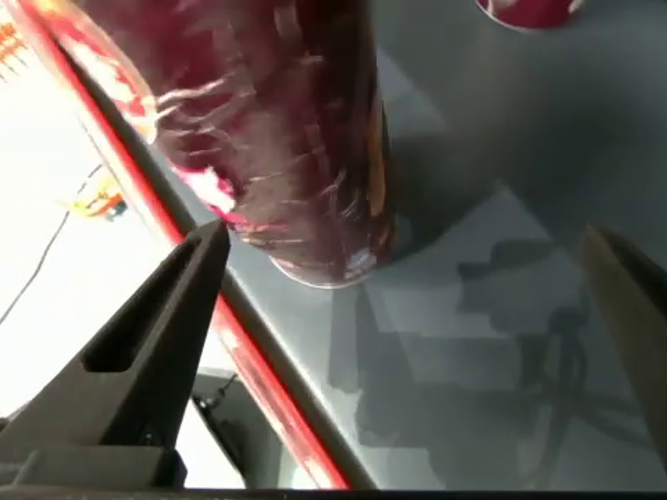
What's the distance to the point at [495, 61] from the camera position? about 27.1 cm
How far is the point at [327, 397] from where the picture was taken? about 21.7 cm
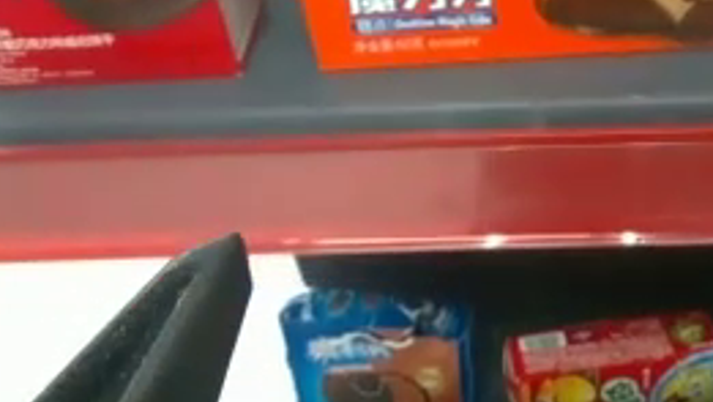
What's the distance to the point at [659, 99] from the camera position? about 29.6 cm
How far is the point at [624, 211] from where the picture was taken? about 29.9 cm
